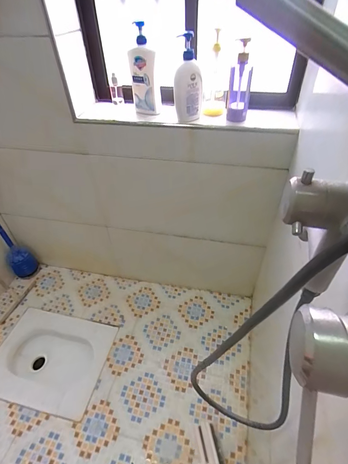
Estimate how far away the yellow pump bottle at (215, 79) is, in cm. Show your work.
Edges: (215, 28), (215, 117)
Physical size ≈ 30.0 cm
Size in pixels = 117 - 28 = 89 px
Focal length ≈ 270 px
Depth = focal length * physical size / size in pixels = 270 * 30.0 / 89 = 91.0 cm
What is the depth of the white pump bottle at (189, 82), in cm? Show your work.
Edges: (188, 30), (187, 123)
Physical size ≈ 29.5 cm
Size in pixels = sqrt((188 - 187)^2 + (123 - 30)^2) = 93 px
Depth = focal length * physical size / size in pixels = 270 * 29.5 / 93 = 85.6 cm
